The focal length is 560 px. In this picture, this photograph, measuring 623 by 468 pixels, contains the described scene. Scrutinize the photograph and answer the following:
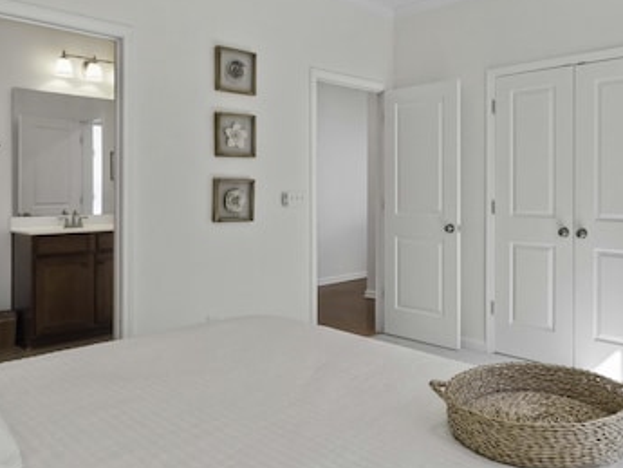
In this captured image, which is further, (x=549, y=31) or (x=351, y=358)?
(x=549, y=31)

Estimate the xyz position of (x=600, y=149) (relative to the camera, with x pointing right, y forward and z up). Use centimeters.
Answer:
(182, 330, 53)

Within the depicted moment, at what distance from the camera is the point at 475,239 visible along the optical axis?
407 cm

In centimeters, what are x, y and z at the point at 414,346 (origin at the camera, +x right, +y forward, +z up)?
(82, 442, -87)

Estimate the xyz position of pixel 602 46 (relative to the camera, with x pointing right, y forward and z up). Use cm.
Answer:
(183, 327, 119)

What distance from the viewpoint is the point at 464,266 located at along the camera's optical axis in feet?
13.7

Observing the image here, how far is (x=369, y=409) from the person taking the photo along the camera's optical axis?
4.68ft

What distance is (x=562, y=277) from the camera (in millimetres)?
3562

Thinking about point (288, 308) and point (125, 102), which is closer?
point (125, 102)

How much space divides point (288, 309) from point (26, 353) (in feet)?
6.14

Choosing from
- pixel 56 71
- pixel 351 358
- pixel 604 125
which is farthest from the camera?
pixel 56 71

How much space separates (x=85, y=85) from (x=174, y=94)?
203 centimetres

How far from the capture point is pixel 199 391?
1.62 metres

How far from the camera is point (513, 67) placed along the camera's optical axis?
373 centimetres

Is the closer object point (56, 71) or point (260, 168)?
point (260, 168)

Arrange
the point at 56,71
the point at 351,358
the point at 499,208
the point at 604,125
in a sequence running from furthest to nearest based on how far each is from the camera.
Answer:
the point at 56,71
the point at 499,208
the point at 604,125
the point at 351,358

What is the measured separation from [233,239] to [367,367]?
2.16m

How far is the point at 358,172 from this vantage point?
741 cm

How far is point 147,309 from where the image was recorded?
134 inches

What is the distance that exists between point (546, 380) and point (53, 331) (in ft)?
12.7

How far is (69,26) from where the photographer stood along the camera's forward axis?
10.1ft

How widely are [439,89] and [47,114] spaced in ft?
10.4

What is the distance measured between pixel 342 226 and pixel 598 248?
4206mm
